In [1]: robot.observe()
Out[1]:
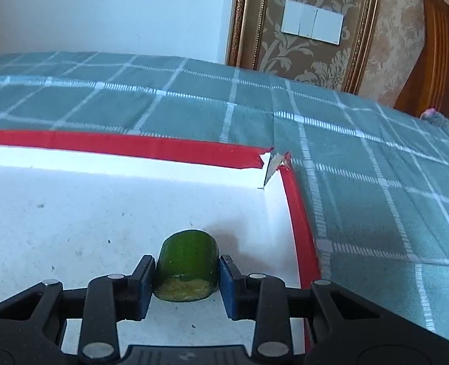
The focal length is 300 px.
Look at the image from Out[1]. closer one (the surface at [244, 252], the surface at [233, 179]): The surface at [244, 252].
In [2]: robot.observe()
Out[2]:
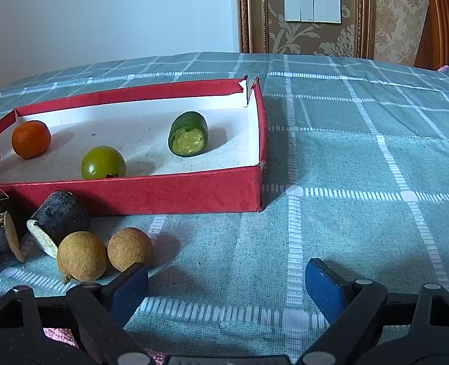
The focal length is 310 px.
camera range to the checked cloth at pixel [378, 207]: 0.203 m.
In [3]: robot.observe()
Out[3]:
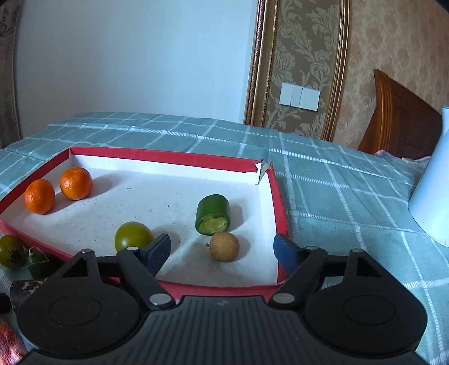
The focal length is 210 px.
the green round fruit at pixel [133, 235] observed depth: 0.150 m.
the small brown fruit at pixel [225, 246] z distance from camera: 0.166 m.
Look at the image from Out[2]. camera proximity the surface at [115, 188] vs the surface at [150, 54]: The surface at [115, 188].
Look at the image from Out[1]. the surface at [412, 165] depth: 0.343 m.
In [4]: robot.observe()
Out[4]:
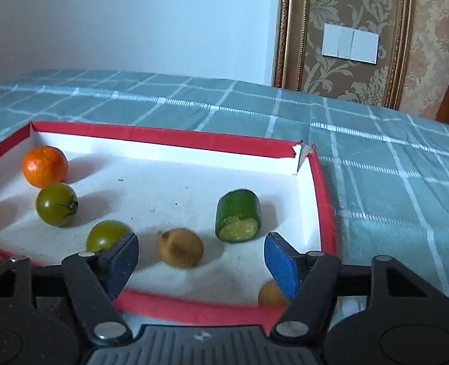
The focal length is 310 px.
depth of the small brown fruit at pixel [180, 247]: 0.194 m.
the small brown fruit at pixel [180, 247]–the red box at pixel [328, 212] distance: 0.106 m.
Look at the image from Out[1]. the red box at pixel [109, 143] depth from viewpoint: 0.217 m.
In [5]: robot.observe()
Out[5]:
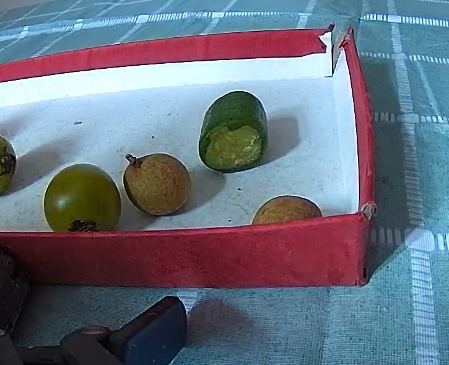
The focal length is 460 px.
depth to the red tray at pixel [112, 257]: 0.164 m.
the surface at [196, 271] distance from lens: 0.164 m.
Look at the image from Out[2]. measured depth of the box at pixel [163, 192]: 0.193 m.
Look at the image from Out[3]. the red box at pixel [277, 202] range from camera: 0.209 m.
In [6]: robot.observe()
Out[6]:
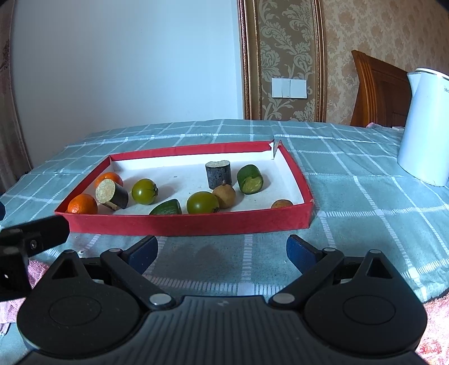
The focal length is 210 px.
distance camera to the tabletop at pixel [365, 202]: 0.246 m.
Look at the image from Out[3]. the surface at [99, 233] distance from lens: 0.182 m.
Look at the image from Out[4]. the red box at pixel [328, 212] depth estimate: 0.214 m.
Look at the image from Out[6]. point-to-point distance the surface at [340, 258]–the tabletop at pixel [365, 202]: 0.224 m.
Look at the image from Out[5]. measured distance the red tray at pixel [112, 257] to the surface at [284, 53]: 0.196 m.
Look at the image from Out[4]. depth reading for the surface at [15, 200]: 0.240 m.
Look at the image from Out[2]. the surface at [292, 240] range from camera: 0.183 m.
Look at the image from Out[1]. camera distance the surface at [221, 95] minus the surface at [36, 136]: 0.182 m.
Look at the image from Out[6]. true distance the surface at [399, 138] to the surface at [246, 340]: 0.814 m.
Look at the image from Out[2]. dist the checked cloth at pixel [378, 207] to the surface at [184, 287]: 0.142 m.
